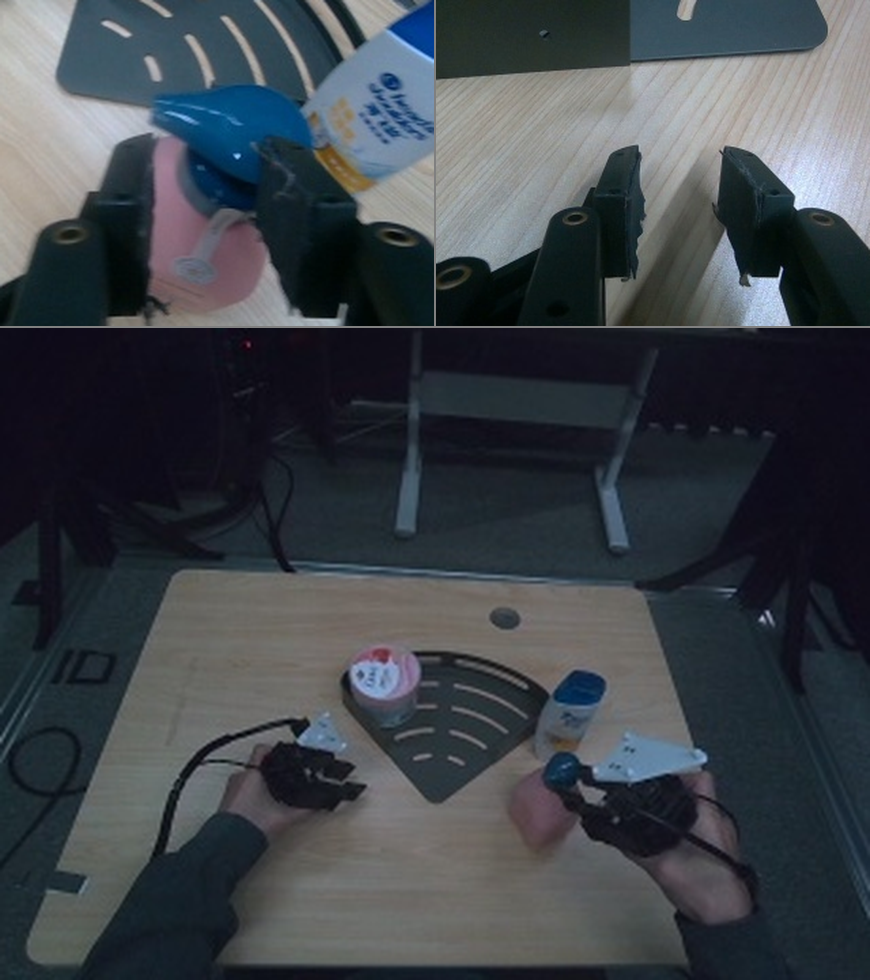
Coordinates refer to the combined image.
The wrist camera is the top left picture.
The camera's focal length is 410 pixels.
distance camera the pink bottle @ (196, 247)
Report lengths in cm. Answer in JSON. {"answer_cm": 15.4}
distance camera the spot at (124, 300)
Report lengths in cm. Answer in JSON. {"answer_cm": 8.0}
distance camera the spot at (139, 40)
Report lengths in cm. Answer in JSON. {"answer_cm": 30.5}
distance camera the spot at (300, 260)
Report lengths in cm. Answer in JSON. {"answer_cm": 8.0}
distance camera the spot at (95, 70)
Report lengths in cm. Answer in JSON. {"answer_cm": 28.2}
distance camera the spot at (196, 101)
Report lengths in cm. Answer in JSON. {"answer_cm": 11.9}
